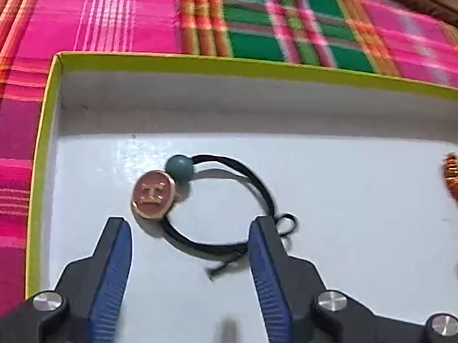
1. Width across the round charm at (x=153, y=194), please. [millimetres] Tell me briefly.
About 18 mm across.
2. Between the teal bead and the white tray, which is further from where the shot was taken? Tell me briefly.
The farther one is the white tray.
